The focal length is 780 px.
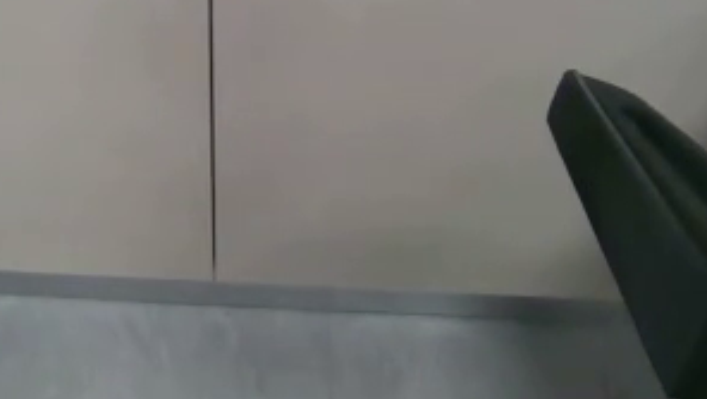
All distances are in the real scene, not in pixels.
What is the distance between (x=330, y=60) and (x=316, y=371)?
409 mm

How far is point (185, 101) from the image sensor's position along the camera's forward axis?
622 mm

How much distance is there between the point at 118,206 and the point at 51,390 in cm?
25.7

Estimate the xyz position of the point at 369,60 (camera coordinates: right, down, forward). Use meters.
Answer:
(0.010, -0.107, 0.606)

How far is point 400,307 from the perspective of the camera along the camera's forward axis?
940mm

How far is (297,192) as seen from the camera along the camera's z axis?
2.346 ft

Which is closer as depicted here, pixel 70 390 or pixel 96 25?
pixel 96 25

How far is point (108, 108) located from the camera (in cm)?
62.1

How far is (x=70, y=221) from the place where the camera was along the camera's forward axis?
720 millimetres

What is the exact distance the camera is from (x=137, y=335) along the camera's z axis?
0.89 m

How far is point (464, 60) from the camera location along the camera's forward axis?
613 mm

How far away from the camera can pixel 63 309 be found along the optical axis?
0.90 metres

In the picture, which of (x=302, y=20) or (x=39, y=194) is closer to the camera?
(x=302, y=20)

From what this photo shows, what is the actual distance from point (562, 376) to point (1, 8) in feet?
2.29

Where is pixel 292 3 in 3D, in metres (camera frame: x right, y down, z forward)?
(-0.045, -0.143, 0.562)

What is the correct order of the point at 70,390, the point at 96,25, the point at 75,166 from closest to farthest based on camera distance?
1. the point at 96,25
2. the point at 75,166
3. the point at 70,390

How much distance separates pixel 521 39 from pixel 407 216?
0.21m

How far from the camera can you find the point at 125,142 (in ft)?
2.14

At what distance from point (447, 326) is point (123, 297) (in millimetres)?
380

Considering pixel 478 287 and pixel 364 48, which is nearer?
pixel 364 48

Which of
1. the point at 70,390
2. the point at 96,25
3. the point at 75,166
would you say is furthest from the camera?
the point at 70,390

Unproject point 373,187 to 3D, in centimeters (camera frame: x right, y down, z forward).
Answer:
(1.5, -1.2, 71.6)

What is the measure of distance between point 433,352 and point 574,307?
0.567ft
